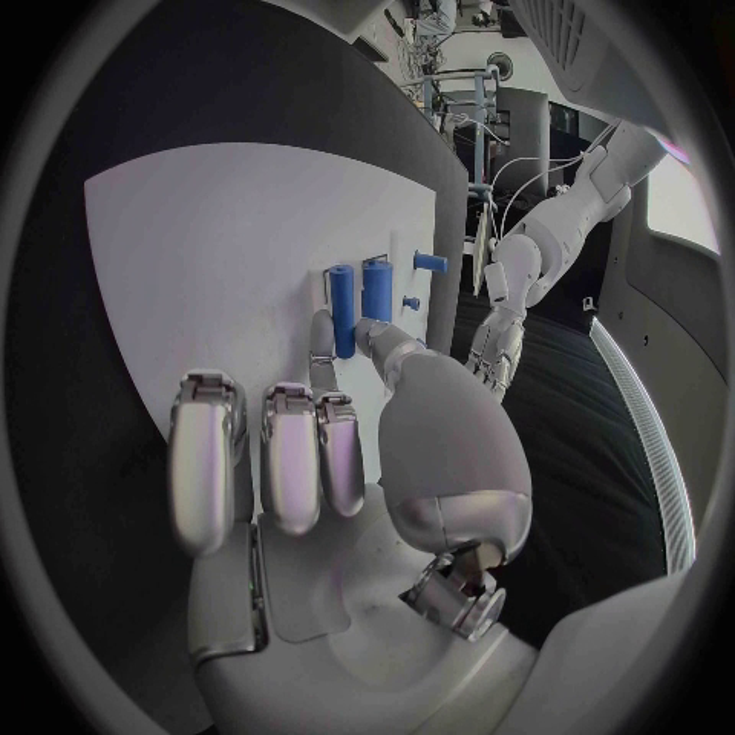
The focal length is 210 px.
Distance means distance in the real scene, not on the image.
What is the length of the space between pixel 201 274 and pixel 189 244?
0.53 inches

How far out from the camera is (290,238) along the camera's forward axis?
0.366 ft

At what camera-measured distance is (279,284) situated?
0.114 meters

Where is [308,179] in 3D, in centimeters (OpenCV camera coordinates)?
(-3.5, -9.6, 10.9)

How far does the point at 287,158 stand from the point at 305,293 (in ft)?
0.233

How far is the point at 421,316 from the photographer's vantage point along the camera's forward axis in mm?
337

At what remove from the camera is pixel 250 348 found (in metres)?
0.109

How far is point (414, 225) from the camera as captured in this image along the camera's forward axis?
0.777ft

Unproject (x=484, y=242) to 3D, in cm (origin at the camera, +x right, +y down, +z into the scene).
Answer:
(95.8, -78.2, 134.0)

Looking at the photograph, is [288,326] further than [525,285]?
No

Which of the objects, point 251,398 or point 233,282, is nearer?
point 233,282

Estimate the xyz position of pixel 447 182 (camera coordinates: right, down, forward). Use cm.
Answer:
(17.3, -29.9, 33.4)

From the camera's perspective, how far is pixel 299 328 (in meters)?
0.136

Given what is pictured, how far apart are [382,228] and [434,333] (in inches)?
11.93

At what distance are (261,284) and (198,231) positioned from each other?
42mm

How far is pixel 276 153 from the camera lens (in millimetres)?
87

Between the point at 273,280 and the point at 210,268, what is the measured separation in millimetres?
38

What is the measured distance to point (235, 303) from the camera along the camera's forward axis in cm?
9.5

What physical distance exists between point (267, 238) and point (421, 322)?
288mm

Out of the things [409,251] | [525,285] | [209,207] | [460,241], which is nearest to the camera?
[209,207]

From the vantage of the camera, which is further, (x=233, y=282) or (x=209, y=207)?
(x=233, y=282)

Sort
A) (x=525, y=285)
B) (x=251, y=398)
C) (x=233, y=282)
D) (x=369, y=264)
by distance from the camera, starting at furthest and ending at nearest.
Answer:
(x=525, y=285) → (x=369, y=264) → (x=251, y=398) → (x=233, y=282)

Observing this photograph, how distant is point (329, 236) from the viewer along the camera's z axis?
0.136 m
